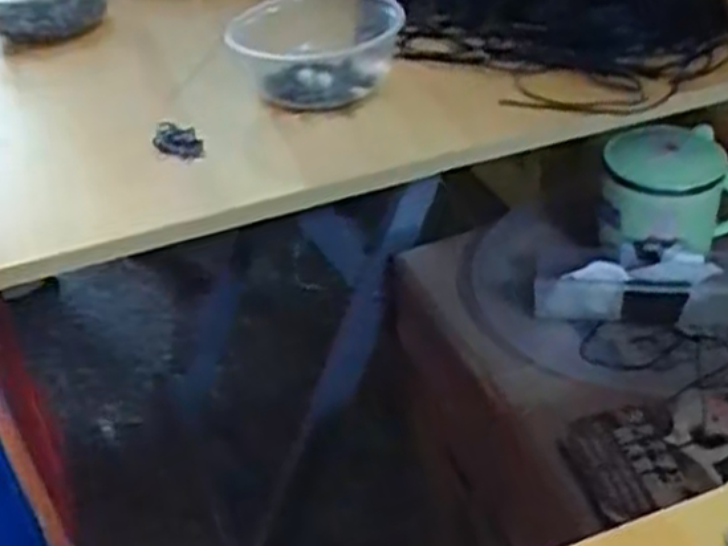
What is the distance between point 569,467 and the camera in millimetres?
592

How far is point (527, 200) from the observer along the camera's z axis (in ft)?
2.376

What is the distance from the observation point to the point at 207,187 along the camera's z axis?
550 mm

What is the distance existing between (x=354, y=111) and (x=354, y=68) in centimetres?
4.1

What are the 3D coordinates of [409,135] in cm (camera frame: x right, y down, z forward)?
(2.7, -8.1, 57.1)

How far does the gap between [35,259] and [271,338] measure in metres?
0.732

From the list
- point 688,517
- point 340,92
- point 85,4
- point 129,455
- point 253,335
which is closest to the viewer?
point 688,517

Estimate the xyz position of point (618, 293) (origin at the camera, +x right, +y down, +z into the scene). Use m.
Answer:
(0.164, 0.013, 0.625)

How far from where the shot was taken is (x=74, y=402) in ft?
3.785

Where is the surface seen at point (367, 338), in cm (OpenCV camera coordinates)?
(0.3, 5.6, 83.4)

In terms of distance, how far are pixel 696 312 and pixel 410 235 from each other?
0.756 ft

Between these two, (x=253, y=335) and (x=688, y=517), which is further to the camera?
(x=253, y=335)

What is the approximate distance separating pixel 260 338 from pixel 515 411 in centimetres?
68.3

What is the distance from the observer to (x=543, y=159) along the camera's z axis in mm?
702

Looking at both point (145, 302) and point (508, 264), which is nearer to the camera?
point (508, 264)

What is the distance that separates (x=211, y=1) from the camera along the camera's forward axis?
781 millimetres

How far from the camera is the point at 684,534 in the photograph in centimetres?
32.9

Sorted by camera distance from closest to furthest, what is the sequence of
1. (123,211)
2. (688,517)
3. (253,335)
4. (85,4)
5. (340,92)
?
(688,517), (123,211), (340,92), (85,4), (253,335)

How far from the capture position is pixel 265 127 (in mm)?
613

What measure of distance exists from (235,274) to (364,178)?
76.4 cm

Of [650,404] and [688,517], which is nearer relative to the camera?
[688,517]

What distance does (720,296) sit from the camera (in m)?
0.608

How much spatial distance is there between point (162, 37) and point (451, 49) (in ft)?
0.763
